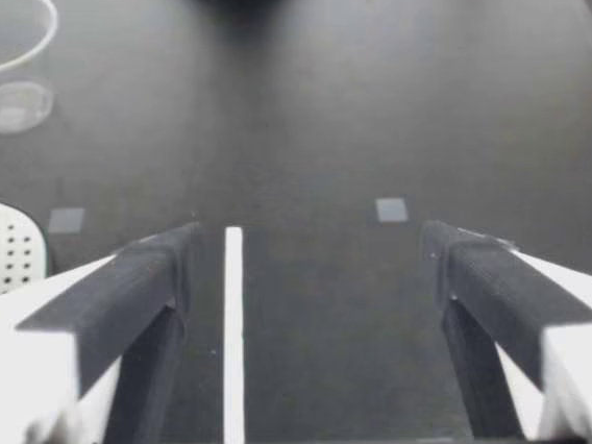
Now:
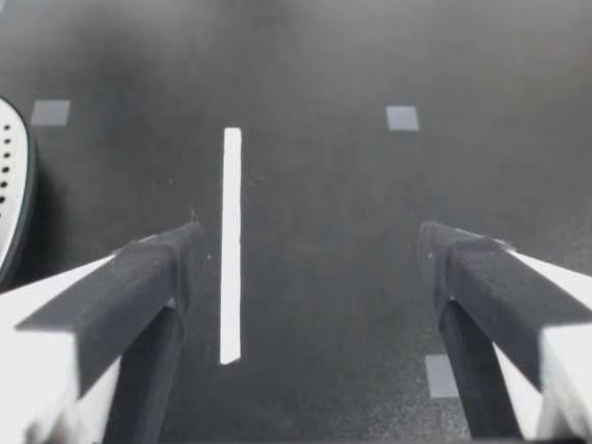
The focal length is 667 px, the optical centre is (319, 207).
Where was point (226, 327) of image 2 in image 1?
[231, 418]
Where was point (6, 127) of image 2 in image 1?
[26, 239]
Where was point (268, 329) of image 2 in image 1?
[270, 418]
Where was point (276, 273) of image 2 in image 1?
[277, 364]
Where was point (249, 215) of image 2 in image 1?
[250, 309]
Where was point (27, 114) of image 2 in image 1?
[45, 223]
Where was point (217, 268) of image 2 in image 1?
[221, 361]
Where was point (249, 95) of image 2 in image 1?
[248, 195]
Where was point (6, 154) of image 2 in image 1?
[26, 262]
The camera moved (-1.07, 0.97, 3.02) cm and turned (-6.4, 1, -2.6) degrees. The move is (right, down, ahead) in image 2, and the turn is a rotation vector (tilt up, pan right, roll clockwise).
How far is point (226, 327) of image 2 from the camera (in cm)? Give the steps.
Match in image 1: (231, 418)
Lens distortion: small
With the camera's turn undone = (231, 418) rotated by (6.4, -1, 2.6) degrees = (214, 335)
Shift in x = 214 − 226 = -12 px
Pixels from centre = 214 − 319 = -105 px
Depth = (focal length × move right − pixels from centre × move ahead) / shift = (667 × (-1.07) − (-105) × 3.02) / (-12) = (-713.69 − (-317.1)) / (-12) = -396.59 / (-12) = 33.0 cm
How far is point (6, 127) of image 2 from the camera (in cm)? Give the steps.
Match in image 1: (26, 239)
Lens distortion: small
With the camera's turn undone = (26, 239) rotated by (6.4, -1, 2.6) degrees = (12, 151)
Shift in y = 151 − 127 = 24 px
Pixels from centre = 151 − 207 = -56 px
Depth = (focal length × move down − pixels from centre × move ahead) / shift = (667 × 0.97 − (-56) × 3.02) / 24 = (646.99 − (-169.12)) / 24 = 816.11 / 24 = 34.0 cm
